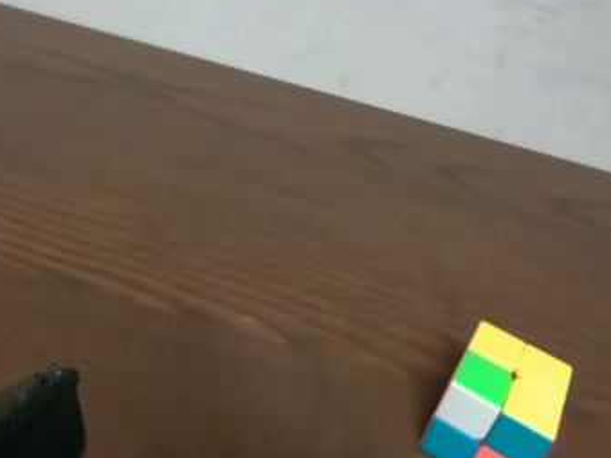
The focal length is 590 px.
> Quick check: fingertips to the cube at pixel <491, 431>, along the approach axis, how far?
11.6 cm
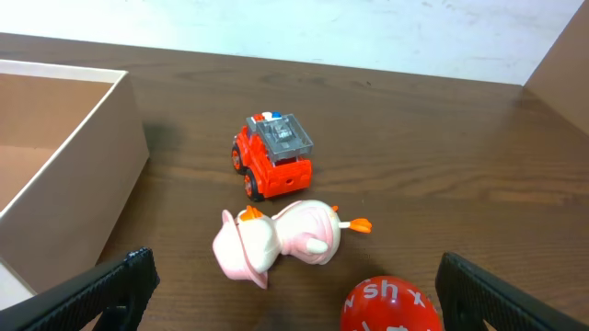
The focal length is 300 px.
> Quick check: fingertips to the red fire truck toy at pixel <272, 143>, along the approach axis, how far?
17.8 cm
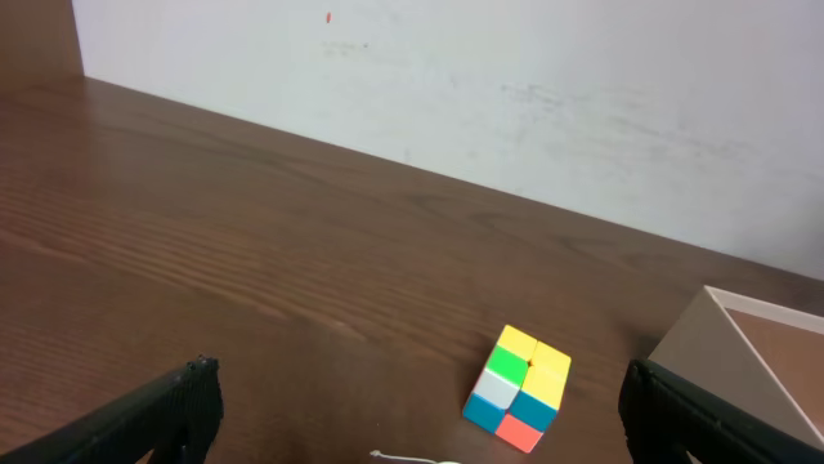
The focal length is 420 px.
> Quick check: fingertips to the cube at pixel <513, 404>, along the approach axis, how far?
11.6 cm
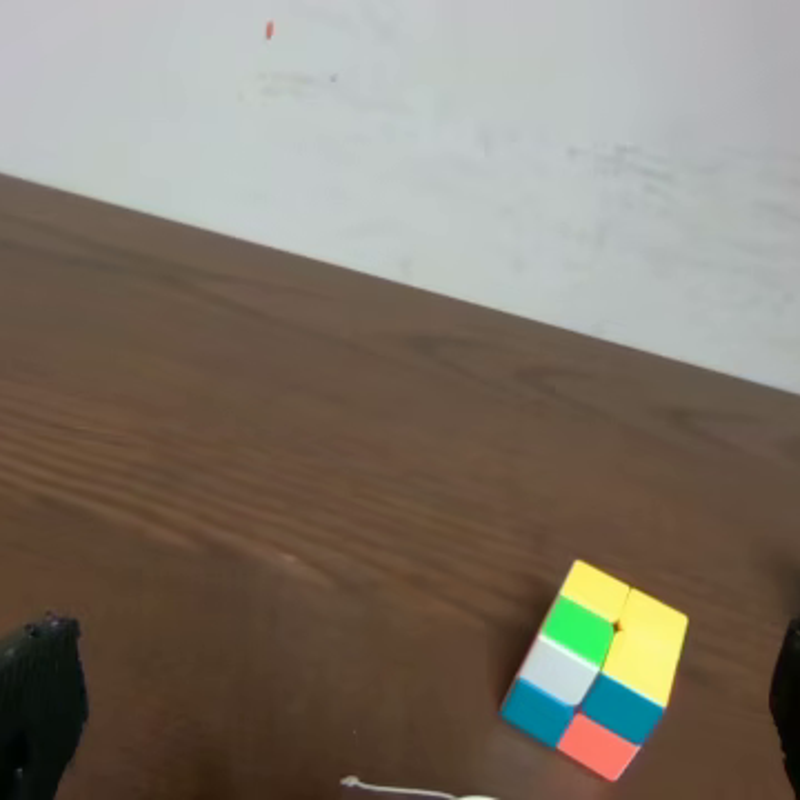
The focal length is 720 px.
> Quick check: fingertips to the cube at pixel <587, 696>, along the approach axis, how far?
11.6 cm
